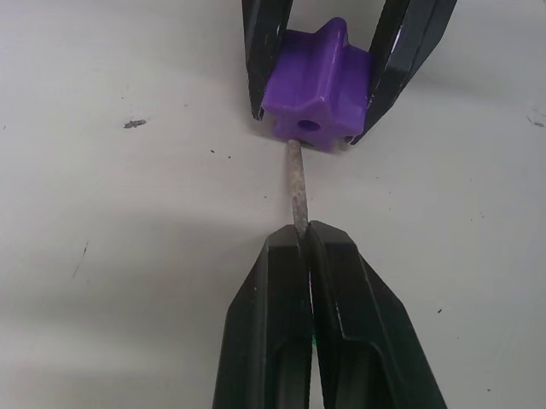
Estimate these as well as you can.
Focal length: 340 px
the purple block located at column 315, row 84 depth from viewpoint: 10 centimetres
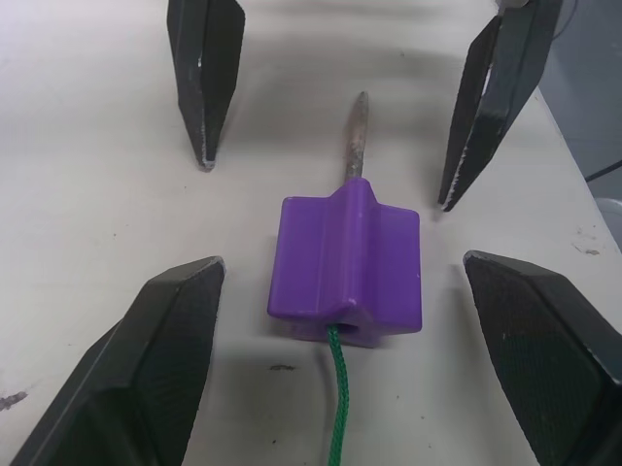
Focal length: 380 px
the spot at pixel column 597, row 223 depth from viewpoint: 12 centimetres
